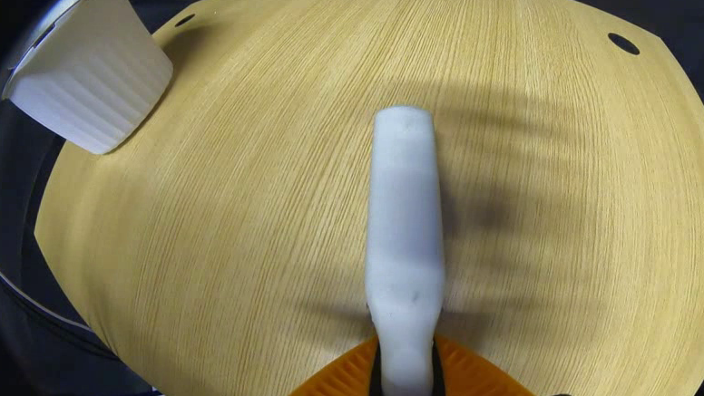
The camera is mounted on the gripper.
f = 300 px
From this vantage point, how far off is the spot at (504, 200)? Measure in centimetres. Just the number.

16.0

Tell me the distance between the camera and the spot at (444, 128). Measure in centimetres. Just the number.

18.3

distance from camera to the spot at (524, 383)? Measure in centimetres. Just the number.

11.8

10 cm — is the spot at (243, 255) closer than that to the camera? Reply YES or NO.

NO.

